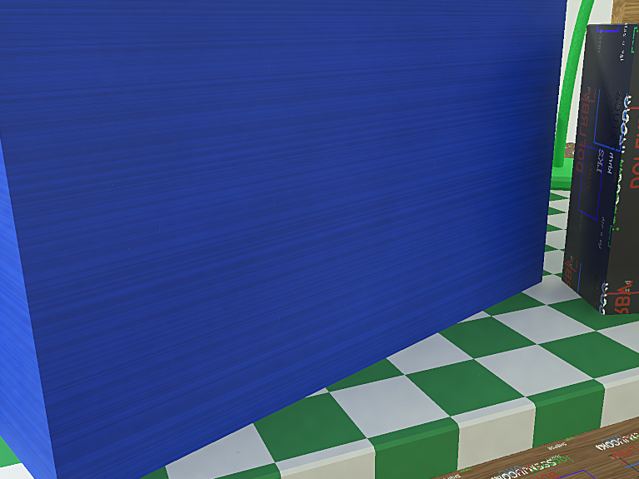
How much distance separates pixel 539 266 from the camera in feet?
1.748

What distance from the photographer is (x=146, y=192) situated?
280 mm

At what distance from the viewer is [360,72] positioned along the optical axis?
0.351 meters

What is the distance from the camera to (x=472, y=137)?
17.05 inches

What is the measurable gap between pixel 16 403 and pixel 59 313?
2.76 inches

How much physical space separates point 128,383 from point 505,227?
0.302m

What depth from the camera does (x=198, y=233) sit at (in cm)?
30.3

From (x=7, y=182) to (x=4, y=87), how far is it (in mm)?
34

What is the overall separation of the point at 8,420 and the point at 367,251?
20.9 centimetres

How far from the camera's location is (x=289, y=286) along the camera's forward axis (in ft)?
1.145

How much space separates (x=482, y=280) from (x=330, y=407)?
6.80 inches

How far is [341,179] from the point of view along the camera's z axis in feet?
1.177

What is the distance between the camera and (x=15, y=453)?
1.076 ft

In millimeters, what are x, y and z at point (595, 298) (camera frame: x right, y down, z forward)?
(203, 44, 485)

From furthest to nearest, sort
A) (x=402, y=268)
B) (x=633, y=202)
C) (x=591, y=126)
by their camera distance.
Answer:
(x=591, y=126)
(x=633, y=202)
(x=402, y=268)

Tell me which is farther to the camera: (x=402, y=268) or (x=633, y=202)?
(x=633, y=202)

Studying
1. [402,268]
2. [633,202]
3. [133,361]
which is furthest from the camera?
[633,202]

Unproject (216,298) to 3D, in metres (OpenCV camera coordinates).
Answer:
(-0.050, 0.029, 0.318)

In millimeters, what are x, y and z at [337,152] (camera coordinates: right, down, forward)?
(10, -47, 352)

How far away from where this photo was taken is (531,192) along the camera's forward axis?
0.499m

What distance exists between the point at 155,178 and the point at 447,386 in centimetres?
21.1
